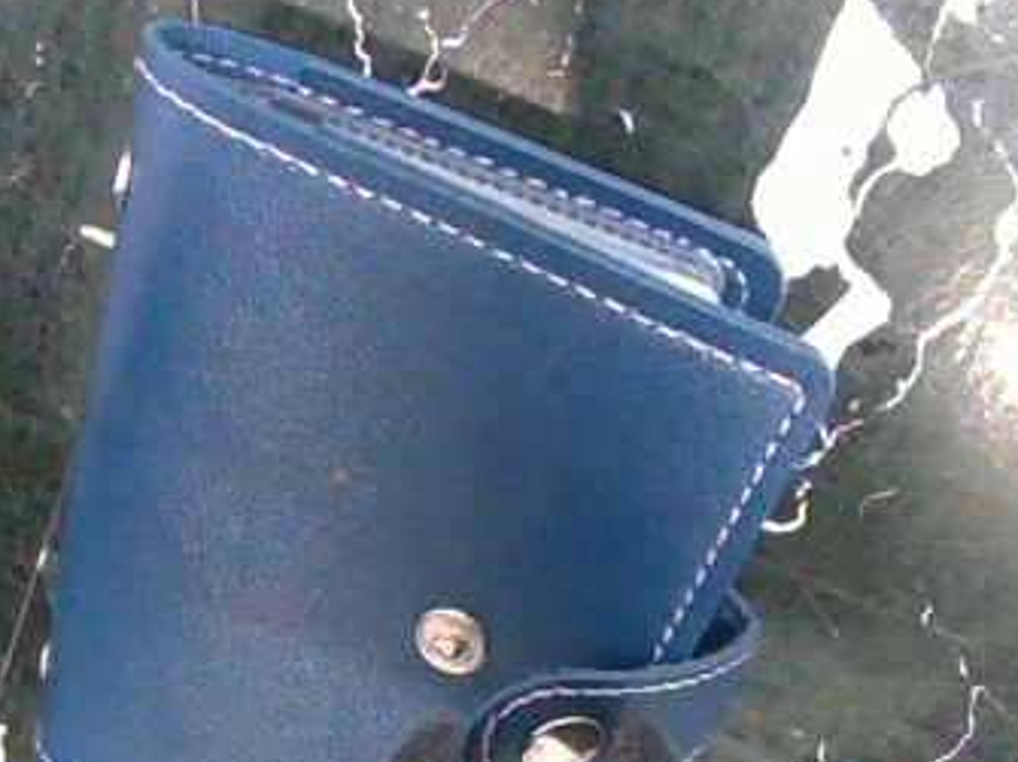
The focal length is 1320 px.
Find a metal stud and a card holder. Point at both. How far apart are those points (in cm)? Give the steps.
Metal stud: at (454, 639), depth ~ 15.8 cm
Card holder: at (454, 414), depth ~ 14.1 cm
Difference in the image plane ~ 2.5 cm
Depth difference = 15.8 - 14.1 = 1.7 cm
Straight-line distance = sqrt(difference in the image plane**2 + depth difference**2) = sqrt(2.5**2 + 1.7**2) = 3.0 cm
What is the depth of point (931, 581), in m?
0.17
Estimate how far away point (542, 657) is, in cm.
15.6
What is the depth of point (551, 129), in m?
0.14
